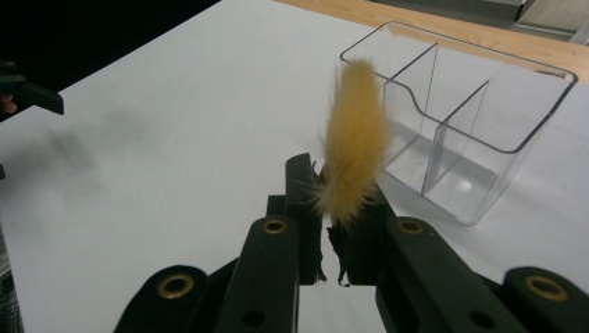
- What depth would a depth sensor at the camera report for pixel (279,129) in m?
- 0.332m
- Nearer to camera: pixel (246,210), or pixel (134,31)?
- Pixel (246,210)
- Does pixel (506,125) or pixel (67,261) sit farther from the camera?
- Pixel (67,261)
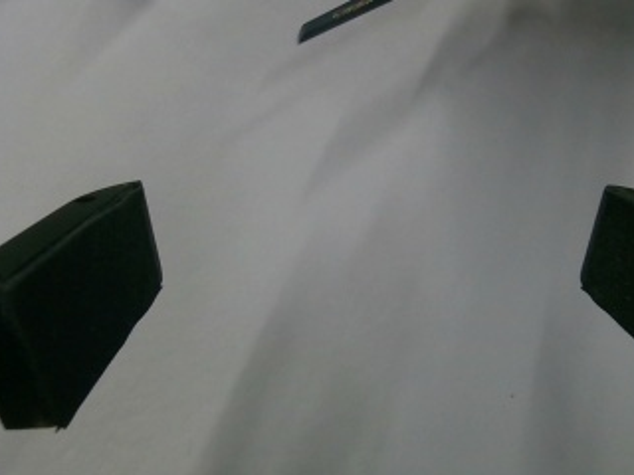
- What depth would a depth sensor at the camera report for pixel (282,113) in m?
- 0.194m
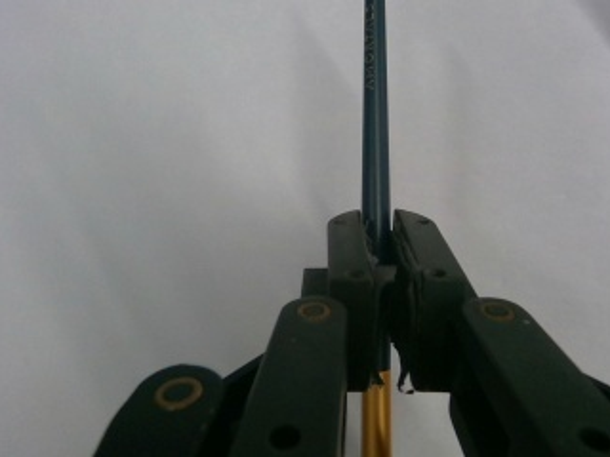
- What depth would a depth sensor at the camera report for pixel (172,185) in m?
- 0.163m
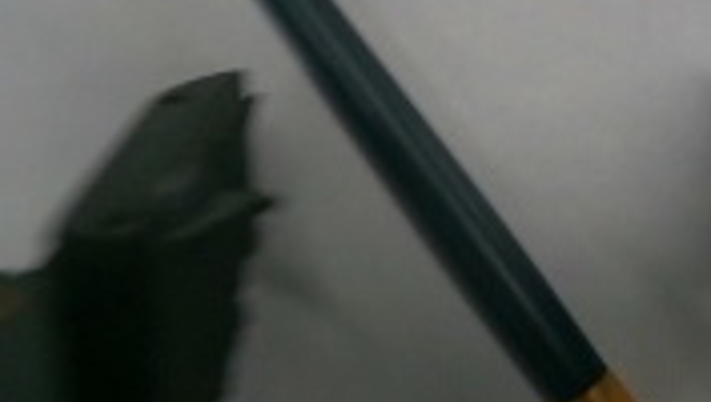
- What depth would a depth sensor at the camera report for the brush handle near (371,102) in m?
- 0.106m
